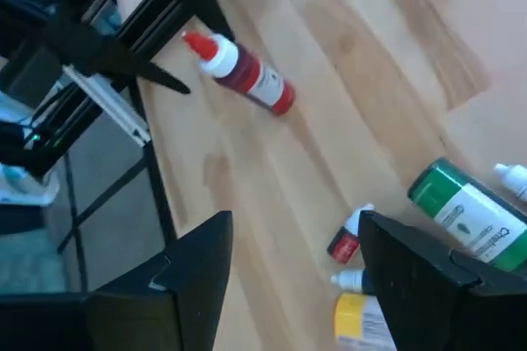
What is the full left/right, up/down, forward/back move of the jaws toward the green bottle? Round it.

Shift 11 cm right, 3 cm down and 5 cm forward.

What forward advance puts the fingertips level with the white cap located at 522,180? Round it.

About 7 cm along the axis.

can u tell if the white cap located at 522,180 is left or right of gripper

For the white cap located at 522,180, it's right.

